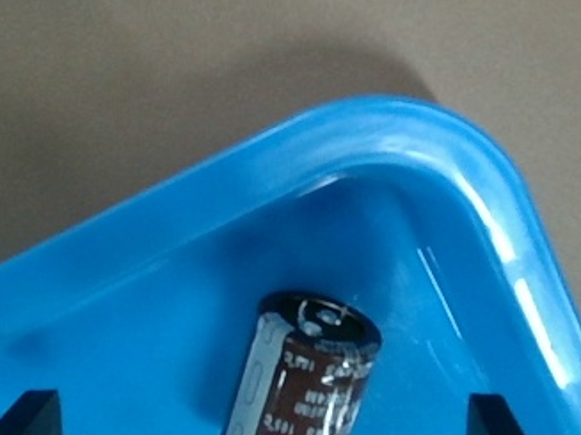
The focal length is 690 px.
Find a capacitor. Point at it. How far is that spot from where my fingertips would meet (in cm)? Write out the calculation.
Where the fingertips would meet: pixel (264, 431), depth ≈ 16.4 cm
Capacitor: pixel (315, 348), depth ≈ 14.6 cm
Forward = object depth - fingertip depth = 14.6 - 16.4 = -1.8 cm
Right of the fingertips ≈ 1.2 cm
Down from the fingertips ≈ -2.4 cm
Distance = √(forward² + right² + down²) = √((-1.8)² + 1.2² + (-2.4)²) = 3.2 cm
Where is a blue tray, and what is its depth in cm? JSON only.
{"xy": [375, 203], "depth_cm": 16.8}
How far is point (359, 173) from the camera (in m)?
0.141
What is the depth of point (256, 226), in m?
0.166
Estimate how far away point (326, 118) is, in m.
0.132
